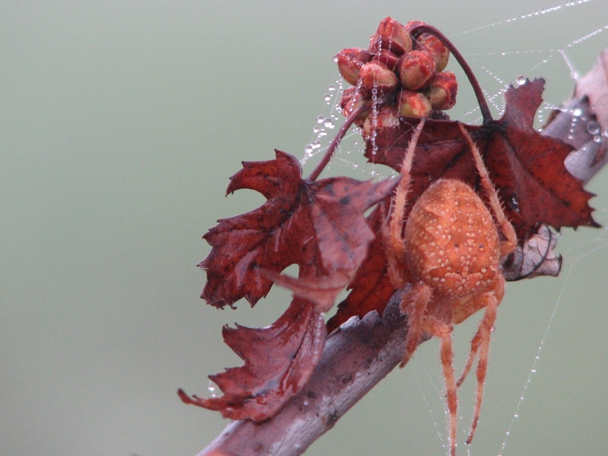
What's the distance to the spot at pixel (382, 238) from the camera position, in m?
0.092 m
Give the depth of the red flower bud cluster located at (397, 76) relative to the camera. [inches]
3.8 in
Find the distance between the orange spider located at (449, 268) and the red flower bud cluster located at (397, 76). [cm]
2.3 cm
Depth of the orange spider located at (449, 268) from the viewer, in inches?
3.5 in
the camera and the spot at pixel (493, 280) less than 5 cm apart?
No
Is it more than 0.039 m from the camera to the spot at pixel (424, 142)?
Yes
